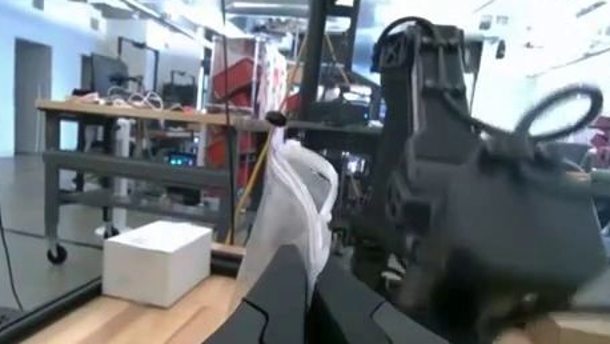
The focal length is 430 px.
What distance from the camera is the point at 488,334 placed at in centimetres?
23.7

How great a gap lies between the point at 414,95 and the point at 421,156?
0.288 ft

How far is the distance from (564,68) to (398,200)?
523.9 centimetres

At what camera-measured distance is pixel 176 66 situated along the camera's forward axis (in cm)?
528.1

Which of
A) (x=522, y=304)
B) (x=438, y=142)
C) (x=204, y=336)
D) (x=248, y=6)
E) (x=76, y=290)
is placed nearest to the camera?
(x=522, y=304)

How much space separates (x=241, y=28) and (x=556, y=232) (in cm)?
559.5

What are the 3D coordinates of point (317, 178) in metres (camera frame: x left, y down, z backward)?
(-0.003, 0.002, -0.117)

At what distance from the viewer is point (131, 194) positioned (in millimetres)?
3255

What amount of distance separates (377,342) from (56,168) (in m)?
2.878

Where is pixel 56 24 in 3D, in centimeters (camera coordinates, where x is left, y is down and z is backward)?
(312.0, -185.6, -519.6)

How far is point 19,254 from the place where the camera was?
2.655 m

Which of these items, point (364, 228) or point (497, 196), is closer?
point (497, 196)

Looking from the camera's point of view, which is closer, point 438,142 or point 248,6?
point 438,142

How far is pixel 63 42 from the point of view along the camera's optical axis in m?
5.228

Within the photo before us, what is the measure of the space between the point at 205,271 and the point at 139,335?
0.679ft

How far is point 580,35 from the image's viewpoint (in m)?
4.835

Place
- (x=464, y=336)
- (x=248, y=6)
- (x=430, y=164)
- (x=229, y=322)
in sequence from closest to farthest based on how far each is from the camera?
(x=229, y=322) < (x=464, y=336) < (x=430, y=164) < (x=248, y=6)

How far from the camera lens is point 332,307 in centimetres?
7.3

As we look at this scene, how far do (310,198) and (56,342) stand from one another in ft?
1.542

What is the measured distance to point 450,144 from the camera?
33.6cm

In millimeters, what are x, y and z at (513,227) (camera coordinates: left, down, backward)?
(-90, 24, -197)

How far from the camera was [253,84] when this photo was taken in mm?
3677

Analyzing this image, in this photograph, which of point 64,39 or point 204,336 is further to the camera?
point 64,39
